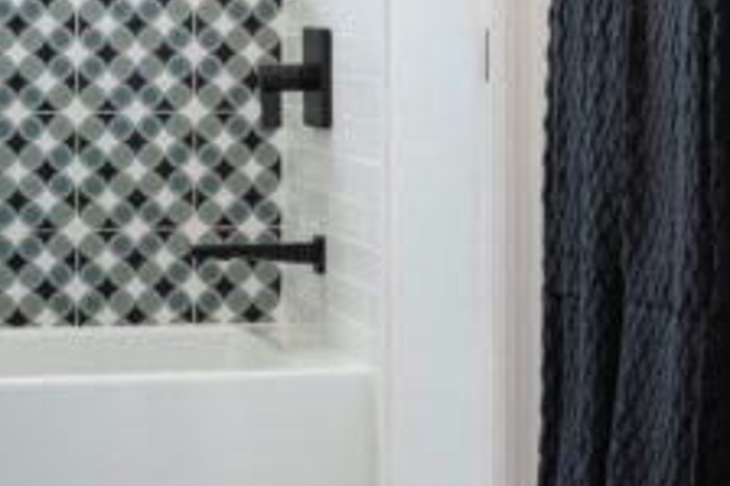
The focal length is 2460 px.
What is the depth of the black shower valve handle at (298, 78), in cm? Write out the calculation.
Opposite edges: (310, 26), (310, 128)
Real size: about 18.8 cm
Size in the image = 128 - 26 = 102 px
Depth = focal length * real size / size in the image = 2460 * 18.8 / 102 = 453.4 cm
